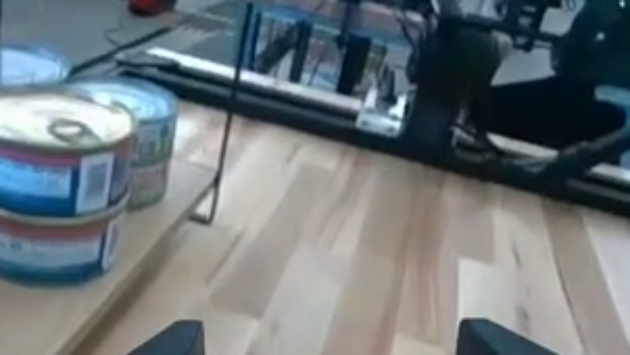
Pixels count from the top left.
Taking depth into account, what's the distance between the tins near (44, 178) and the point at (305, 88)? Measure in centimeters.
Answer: Roughly 58.3 cm.
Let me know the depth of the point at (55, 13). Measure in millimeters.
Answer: Roughly 3701 mm.
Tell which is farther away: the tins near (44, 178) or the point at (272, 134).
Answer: The point at (272, 134).
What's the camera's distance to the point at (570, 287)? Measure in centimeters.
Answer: Roughly 56.9 cm.
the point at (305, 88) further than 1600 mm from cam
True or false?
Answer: False.
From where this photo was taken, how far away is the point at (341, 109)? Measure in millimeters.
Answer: Roughly 828 mm.
